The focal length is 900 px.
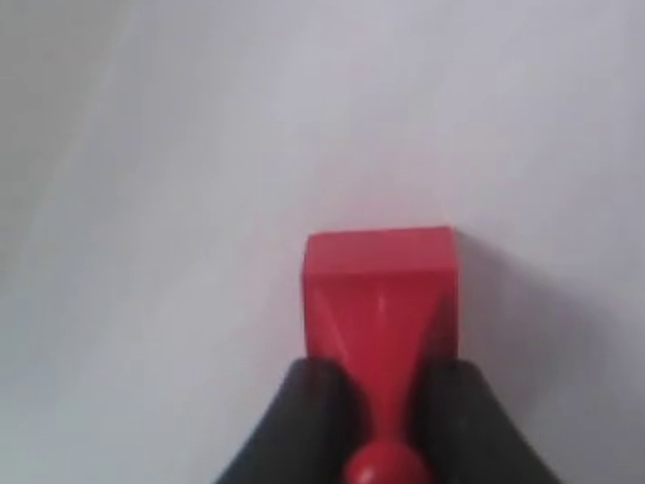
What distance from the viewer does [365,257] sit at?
0.111m

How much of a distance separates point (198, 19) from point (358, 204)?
0.105 feet

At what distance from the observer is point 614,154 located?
0.392 feet

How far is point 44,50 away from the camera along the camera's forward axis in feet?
0.374

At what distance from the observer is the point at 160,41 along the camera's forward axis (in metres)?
0.116

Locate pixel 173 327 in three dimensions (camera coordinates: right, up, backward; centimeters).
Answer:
(-2.1, -1.2, -13.0)

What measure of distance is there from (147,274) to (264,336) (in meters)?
0.019

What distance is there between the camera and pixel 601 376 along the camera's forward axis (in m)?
0.128

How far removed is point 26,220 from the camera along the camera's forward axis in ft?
0.409

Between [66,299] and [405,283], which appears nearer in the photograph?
[405,283]

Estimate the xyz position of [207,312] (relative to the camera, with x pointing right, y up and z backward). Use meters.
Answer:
(-0.016, -0.010, -0.129)

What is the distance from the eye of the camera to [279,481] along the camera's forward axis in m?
0.088

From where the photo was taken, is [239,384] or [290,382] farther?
[239,384]

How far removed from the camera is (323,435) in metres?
0.097

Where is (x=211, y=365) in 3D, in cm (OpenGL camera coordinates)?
(-1.6, -1.8, -13.1)

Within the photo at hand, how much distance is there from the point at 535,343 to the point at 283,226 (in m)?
0.040

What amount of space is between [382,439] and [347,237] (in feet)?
0.097

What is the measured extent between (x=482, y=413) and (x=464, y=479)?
0.013 metres

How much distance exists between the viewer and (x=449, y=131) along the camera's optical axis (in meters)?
0.120

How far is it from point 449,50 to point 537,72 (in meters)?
0.012
